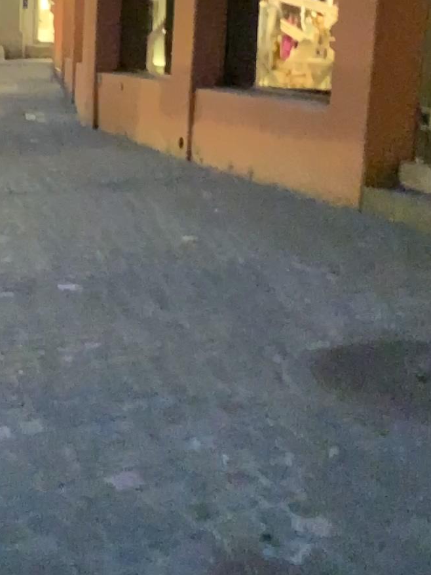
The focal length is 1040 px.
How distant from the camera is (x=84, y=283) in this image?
4.61 m

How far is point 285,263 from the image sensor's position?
503 centimetres

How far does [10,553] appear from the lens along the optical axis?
2.39 m

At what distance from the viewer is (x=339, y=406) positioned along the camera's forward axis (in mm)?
3301

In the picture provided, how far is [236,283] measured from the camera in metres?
4.65

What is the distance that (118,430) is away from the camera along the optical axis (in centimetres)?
306

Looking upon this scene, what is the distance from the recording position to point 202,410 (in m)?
3.22

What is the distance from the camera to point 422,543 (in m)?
2.52

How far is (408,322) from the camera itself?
4140 mm
